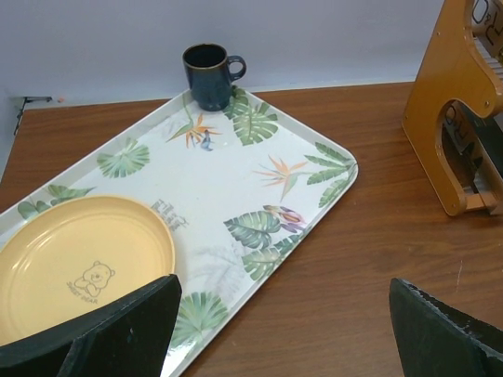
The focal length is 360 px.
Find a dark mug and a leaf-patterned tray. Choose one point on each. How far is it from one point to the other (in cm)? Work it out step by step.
Dark mug: pixel (207, 62), depth ≈ 53.7 cm
Leaf-patterned tray: pixel (238, 178), depth ≈ 49.6 cm
Difference in the image plane ≈ 18.7 cm
Depth difference = 53.7 - 49.6 = 4.1 cm
Total distance = √(difference in the image plane² + depth difference²) = √(18.7² + 4.1²) = 19.1 cm
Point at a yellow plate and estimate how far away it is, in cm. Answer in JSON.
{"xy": [91, 250], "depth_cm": 42.3}
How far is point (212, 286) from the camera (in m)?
0.414
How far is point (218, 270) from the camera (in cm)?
42.5
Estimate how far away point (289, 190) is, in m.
0.490
